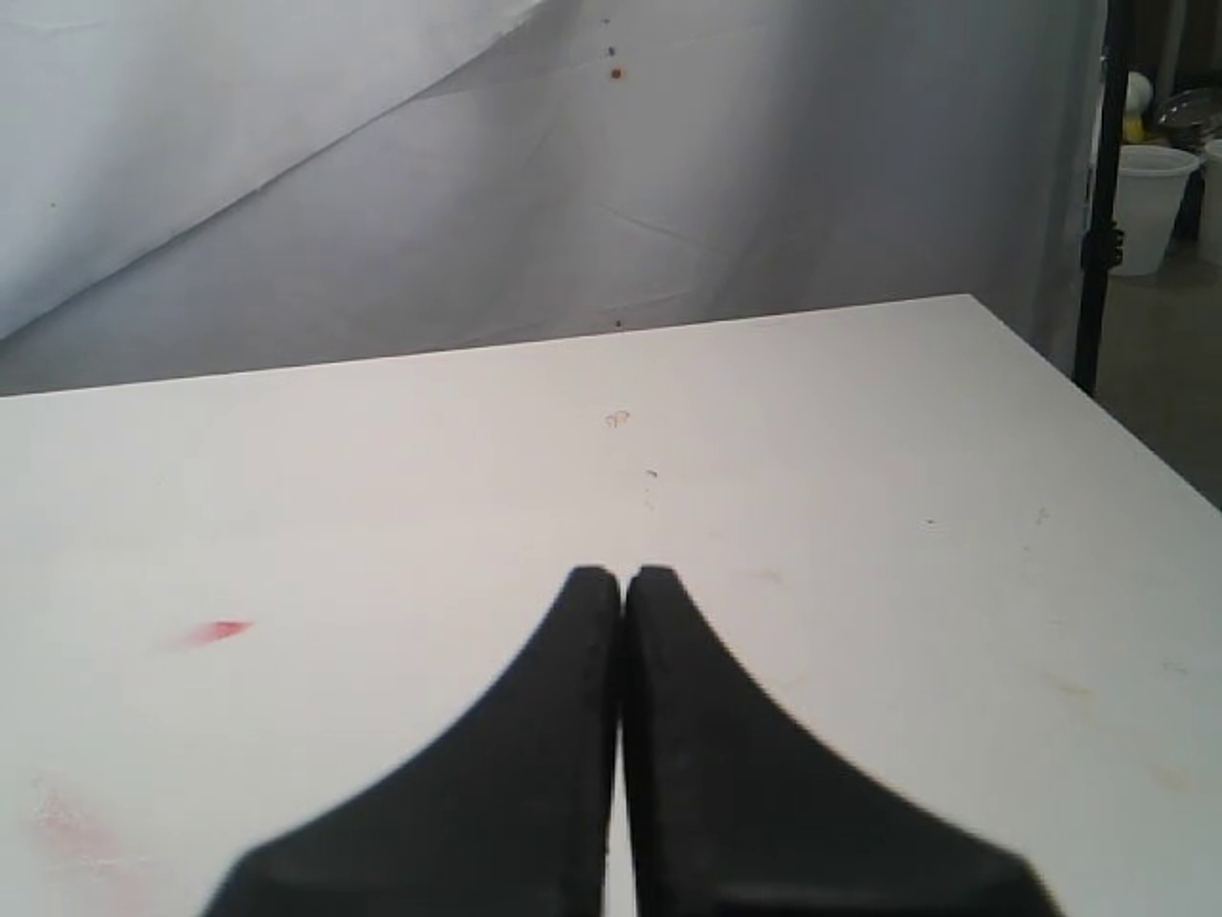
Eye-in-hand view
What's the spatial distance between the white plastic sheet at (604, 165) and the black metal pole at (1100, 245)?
52.5 centimetres
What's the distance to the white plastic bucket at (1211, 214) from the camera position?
302.3 centimetres
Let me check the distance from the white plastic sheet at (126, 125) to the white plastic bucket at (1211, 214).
321.3 centimetres
